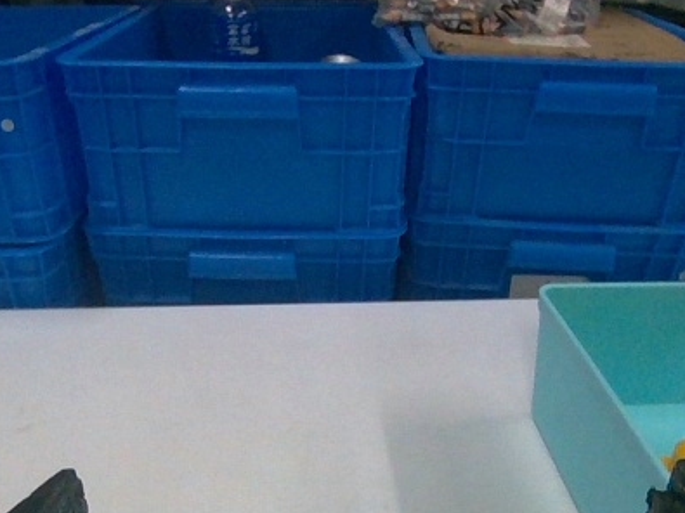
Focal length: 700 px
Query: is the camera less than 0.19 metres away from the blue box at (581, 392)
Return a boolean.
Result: False
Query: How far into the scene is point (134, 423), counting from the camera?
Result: The camera is separated from point (134, 423) by 0.490 metres.
